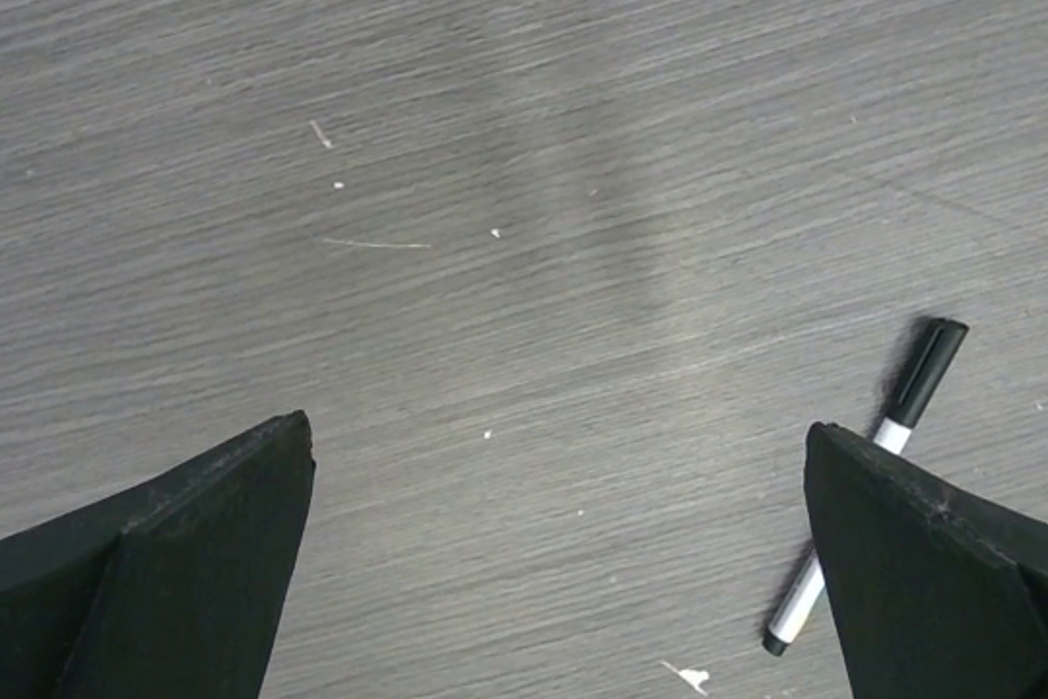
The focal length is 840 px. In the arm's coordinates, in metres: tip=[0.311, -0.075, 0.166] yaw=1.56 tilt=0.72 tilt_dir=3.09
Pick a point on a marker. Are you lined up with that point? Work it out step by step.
Marker: pixel (922, 375)
Spot straight below the gripper: (548, 324)
Error right in the image ≈ 0.132 m
Error up in the image ≈ -0.019 m
Image right, in the arm's axes = (cos(yaw), sin(yaw)) = (cos(1.56), sin(1.56)) = (0.011, 1.000)
Image up, in the arm's axes = (-sin(yaw), cos(yaw)) = (-1.000, 0.011)
Move = error right × image right + error up × image up = 0.132 × (0.011, 1.000) + (-0.019) × (-1.000, 0.011) = (0.020, 0.132) m
New position = tip + move = (0.311, -0.075) + (0.020, 0.132) = (0.331, 0.057) m
Distance to move = √(0.020² + 0.132²) = 0.134 m
Lined up (within 0.02 m)? 0.134 ≥ 0.02, so no
